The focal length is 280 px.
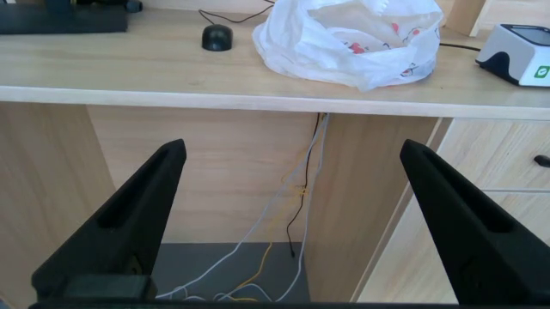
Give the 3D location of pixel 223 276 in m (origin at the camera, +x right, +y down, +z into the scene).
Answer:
(-0.217, 0.477, 1.179)

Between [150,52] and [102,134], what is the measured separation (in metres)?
0.591

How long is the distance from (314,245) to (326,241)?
15.7 centimetres

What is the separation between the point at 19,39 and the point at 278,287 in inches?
43.08

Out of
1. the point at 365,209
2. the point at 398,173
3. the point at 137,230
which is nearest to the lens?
the point at 137,230

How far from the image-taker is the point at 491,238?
8.0cm

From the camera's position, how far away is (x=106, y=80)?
1.170ft

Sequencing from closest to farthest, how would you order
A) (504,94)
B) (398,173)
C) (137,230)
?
(137,230)
(504,94)
(398,173)

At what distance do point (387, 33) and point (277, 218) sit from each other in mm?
846

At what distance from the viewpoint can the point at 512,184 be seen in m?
0.492

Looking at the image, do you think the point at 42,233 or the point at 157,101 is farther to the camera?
the point at 42,233

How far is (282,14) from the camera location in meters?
0.421

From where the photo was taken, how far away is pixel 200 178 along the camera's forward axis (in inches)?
41.88

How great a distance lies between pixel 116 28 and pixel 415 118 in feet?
1.852

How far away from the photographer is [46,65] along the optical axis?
385mm

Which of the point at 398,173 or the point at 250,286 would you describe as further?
the point at 250,286

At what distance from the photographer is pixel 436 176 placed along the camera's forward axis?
0.107m

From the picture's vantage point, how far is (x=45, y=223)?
2.404 ft

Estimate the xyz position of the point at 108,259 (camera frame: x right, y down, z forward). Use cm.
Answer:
(-4.2, 2.4, 7.1)

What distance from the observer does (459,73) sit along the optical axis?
48.1cm

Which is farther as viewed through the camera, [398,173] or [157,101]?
[398,173]

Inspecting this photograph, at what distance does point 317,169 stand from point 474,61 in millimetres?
576

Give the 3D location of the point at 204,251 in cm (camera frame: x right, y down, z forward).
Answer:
(-30.7, 39.5, 124.4)
